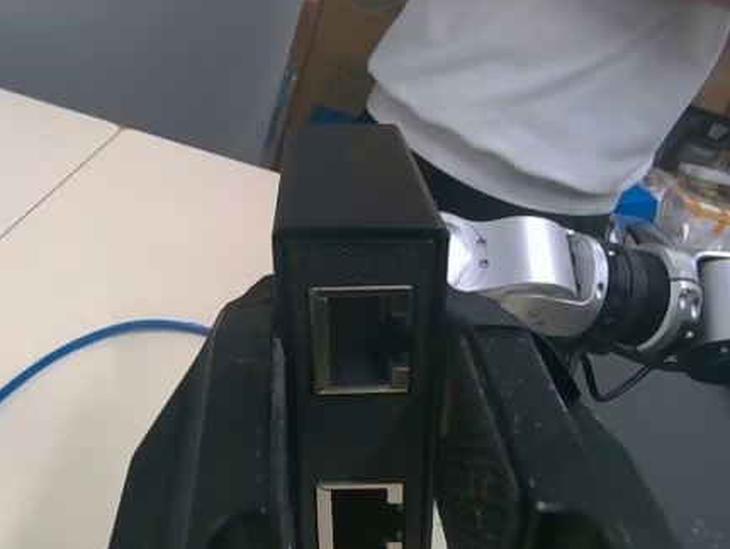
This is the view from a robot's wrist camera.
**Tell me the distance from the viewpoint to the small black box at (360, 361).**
79 mm

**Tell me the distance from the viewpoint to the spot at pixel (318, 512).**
85 mm

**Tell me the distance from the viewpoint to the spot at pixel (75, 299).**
404 mm

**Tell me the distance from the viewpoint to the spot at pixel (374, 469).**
84 mm

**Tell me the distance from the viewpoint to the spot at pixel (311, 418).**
81 mm

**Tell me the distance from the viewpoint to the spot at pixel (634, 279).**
362 mm

